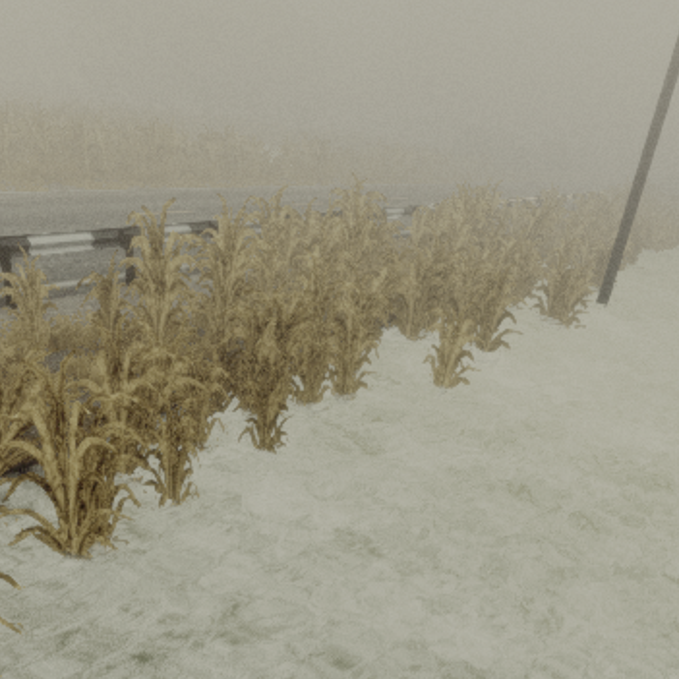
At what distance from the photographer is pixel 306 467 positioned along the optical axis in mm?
7236

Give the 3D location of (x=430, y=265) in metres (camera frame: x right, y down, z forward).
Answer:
(1.63, -1.24, 10.86)

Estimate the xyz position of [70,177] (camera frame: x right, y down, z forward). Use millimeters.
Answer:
(-7913, -4724, 20674)

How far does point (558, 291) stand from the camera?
43.7ft

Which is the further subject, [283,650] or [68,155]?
[68,155]

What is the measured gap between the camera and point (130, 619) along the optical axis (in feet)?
16.0

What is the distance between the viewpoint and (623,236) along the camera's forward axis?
14752 millimetres

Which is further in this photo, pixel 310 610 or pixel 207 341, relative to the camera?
pixel 207 341

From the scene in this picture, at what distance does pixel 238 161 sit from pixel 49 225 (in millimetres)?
15756

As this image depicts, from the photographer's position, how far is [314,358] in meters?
8.00

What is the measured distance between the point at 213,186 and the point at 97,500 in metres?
19.6

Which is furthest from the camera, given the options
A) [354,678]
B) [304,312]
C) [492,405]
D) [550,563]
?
[492,405]

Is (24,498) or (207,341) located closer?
(24,498)

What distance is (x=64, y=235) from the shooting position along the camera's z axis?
10359mm

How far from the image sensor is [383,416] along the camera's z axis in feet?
28.5

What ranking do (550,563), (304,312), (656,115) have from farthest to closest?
(656,115)
(304,312)
(550,563)

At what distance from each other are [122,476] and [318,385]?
2707 mm

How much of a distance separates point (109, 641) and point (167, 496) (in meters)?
1.47

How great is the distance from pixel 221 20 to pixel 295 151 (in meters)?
31.3

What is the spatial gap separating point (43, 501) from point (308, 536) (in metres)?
2.48
